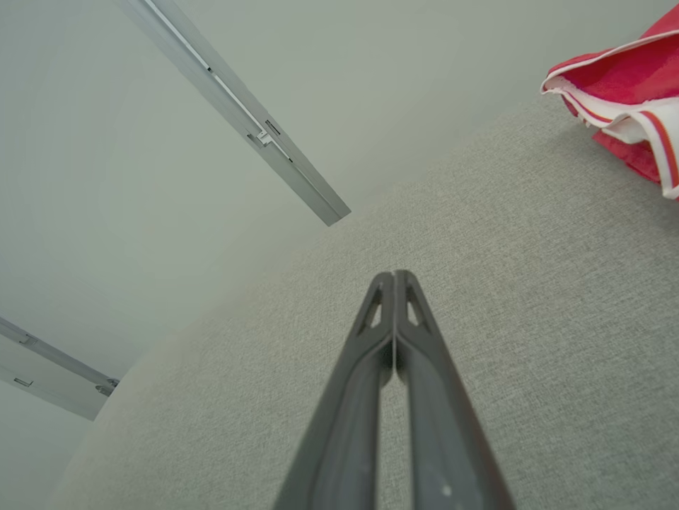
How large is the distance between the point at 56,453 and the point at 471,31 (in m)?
1.34

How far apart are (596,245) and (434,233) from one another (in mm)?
134

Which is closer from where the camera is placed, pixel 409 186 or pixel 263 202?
pixel 409 186

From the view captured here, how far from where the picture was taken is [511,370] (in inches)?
7.04

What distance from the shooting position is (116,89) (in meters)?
0.72

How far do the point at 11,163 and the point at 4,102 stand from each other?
144mm

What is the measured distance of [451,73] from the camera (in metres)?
0.64

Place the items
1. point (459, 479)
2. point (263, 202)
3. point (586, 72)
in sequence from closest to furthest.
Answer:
point (459, 479)
point (586, 72)
point (263, 202)

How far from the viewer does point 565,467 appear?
5.47 inches

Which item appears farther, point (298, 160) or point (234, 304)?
point (298, 160)

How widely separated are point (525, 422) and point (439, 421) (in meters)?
0.13

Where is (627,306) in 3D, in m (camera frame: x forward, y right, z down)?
(0.158, 0.145, 0.026)

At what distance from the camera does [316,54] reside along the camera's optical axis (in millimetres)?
648

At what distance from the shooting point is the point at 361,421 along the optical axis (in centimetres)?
6.3

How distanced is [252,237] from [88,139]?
39.7 centimetres

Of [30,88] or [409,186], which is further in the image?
[30,88]

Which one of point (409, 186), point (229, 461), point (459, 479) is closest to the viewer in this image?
point (459, 479)

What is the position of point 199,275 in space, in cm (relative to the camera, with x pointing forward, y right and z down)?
(99.1, -37.4, 5.7)

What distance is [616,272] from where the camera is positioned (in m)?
0.17

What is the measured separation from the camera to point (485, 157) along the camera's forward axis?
34.1 cm

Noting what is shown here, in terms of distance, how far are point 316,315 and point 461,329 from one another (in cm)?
16.0

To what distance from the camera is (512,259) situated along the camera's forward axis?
22.4 centimetres

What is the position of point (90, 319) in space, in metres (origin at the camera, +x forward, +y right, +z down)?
(1.119, -0.742, 0.192)
